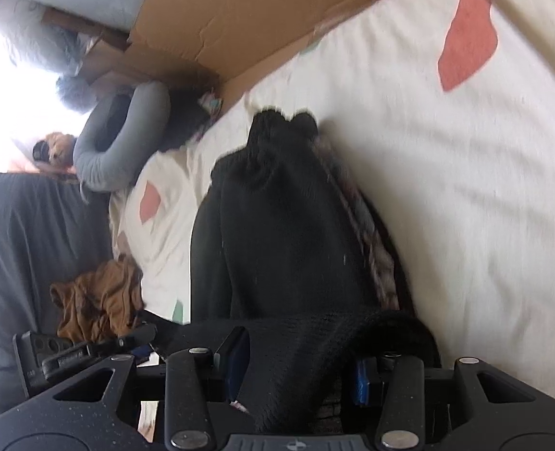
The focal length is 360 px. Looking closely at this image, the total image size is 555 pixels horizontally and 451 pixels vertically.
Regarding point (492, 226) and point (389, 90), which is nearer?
point (492, 226)

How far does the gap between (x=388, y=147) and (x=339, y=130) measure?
63mm

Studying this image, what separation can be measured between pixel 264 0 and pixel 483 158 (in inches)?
14.45

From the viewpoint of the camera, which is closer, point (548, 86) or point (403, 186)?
point (548, 86)

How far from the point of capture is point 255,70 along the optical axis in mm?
562

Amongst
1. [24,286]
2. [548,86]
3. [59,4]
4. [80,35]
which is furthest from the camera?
[24,286]

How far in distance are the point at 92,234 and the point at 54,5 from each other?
53.0cm

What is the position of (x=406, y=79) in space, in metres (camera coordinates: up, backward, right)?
(0.104, -0.225, 0.088)

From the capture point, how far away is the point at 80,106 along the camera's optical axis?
0.756 metres

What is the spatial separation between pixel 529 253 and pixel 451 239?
0.044 metres

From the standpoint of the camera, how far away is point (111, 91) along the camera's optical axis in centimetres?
75.1

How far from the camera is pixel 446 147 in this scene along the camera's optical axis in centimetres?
18.2

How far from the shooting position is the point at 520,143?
0.141m

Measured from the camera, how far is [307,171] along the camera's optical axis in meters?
0.223

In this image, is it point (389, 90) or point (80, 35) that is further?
point (80, 35)

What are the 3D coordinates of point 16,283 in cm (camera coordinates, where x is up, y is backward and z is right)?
(-12.8, -70.8, -65.2)

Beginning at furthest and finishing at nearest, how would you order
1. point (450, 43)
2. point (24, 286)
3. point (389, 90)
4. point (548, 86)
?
point (24, 286)
point (389, 90)
point (450, 43)
point (548, 86)

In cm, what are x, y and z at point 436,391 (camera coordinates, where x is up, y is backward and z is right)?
(-4.2, -7.8, 4.0)

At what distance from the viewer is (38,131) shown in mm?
776

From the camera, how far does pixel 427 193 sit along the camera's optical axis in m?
0.185

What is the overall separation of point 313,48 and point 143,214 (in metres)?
0.426

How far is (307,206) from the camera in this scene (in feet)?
0.708

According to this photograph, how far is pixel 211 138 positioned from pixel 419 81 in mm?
378
